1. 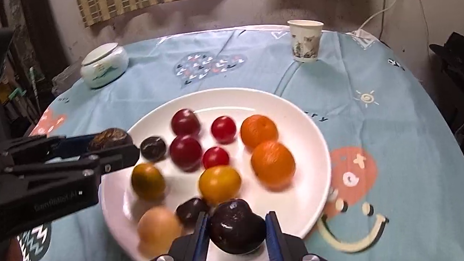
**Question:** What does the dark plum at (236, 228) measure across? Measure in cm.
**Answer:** approximately 3.3cm

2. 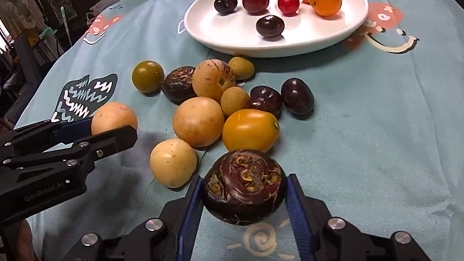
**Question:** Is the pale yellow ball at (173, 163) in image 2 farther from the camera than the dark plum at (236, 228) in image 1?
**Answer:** yes

